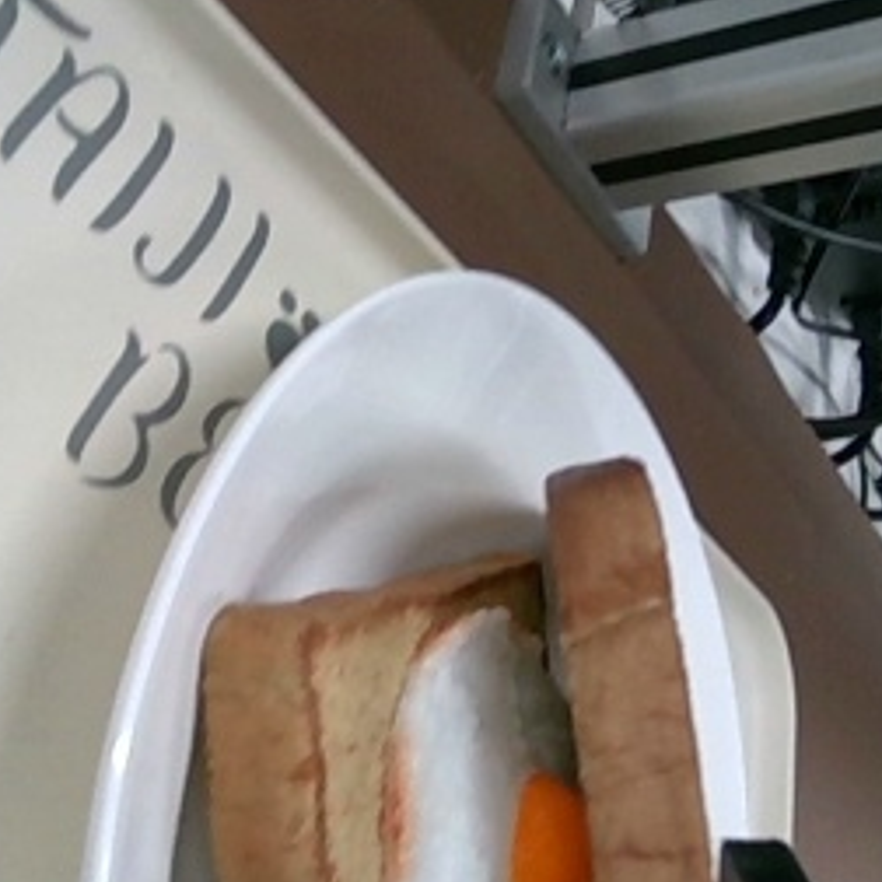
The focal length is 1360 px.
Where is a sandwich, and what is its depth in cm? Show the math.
Pixel: (460, 845)
Edge pixels: (219, 869), (702, 813)
Size in pixels = sqrt((702 - 219)^2 + (869 - 813)^2) = 486 px
Physical size: about 7.4 cm
Depth = focal length * physical size / size in pixels = 1360 * 7.4 / 486 = 20.7 cm
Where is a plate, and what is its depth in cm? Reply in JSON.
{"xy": [400, 446], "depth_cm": 26.5}
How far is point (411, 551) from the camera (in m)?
0.27
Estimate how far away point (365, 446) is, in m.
0.25
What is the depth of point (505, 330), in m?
0.27
